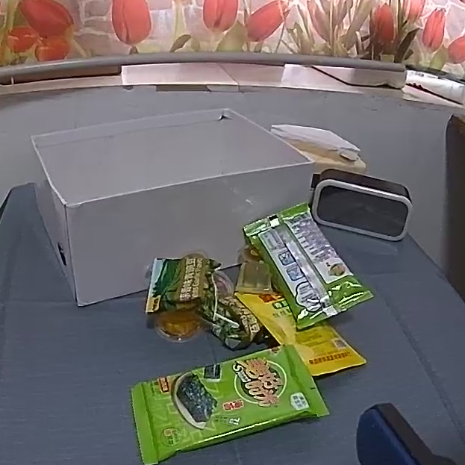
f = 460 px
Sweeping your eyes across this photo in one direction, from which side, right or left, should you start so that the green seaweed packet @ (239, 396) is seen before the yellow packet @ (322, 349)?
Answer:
left
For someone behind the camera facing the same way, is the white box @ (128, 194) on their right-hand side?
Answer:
no
